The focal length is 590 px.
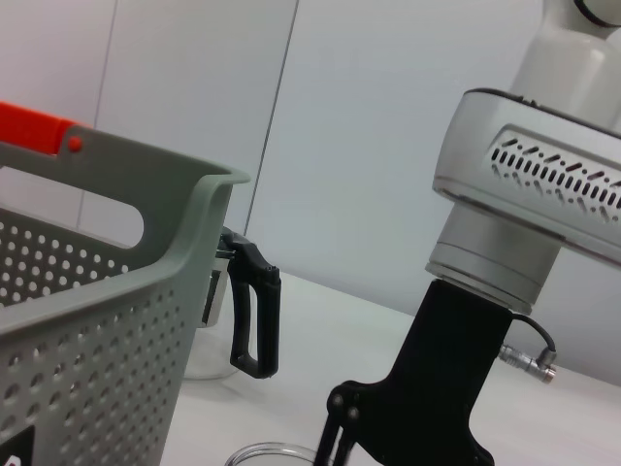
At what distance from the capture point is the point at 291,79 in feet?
2.83

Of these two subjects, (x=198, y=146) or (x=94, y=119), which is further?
(x=198, y=146)

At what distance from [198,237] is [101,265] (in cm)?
12.6

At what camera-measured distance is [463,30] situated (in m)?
0.79

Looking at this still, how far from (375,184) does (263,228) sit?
0.19 meters

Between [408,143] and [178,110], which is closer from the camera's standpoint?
[178,110]

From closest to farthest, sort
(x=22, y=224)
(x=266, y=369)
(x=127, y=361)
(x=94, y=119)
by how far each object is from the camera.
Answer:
1. (x=127, y=361)
2. (x=22, y=224)
3. (x=266, y=369)
4. (x=94, y=119)

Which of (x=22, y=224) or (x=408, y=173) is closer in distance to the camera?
(x=22, y=224)

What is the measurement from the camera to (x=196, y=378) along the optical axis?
483 millimetres

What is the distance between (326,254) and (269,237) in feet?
0.31

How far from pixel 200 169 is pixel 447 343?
0.518 feet

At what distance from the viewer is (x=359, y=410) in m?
0.31

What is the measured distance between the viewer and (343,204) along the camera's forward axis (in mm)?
862

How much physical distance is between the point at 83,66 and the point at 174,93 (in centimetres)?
14.5

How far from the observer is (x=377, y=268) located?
85.7 centimetres

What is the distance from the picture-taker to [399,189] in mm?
835

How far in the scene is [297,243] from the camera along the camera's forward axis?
2.920 feet

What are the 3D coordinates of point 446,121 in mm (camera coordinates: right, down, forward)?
(194, -156, 806)

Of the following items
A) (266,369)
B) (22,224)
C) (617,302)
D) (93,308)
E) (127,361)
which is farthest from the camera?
(617,302)

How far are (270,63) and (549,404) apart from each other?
1.863 feet

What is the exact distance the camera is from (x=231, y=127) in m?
0.79

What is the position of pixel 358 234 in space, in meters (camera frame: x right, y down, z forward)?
(0.079, -0.003, 0.860)

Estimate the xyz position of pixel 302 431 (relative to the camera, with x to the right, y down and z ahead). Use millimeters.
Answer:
(-1, 147, 447)
